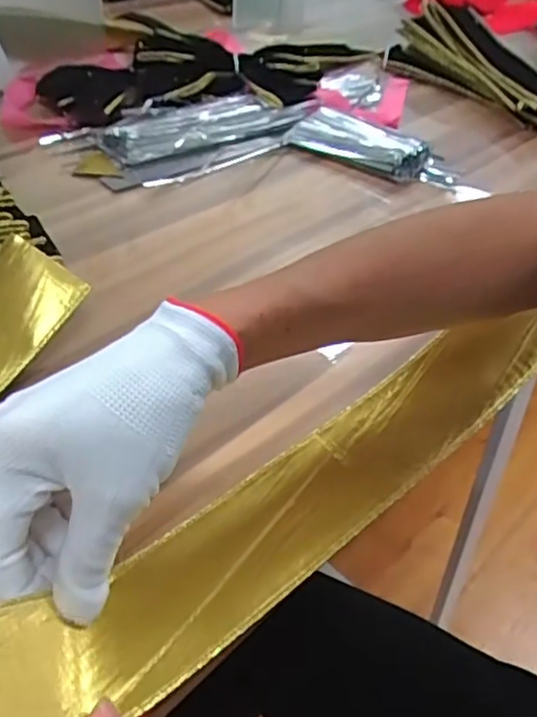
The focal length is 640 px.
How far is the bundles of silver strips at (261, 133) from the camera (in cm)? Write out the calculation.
Edges: (40, 141), (430, 149)
Physical span ~ 38.6 cm
Span in pixels = sqrt((430 - 40)**2 + (149 - 141)**2) = 390 px
Distance from the camera = focal length * physical span / span in pixels = 640 * 38.6 / 390 = 63.3 cm
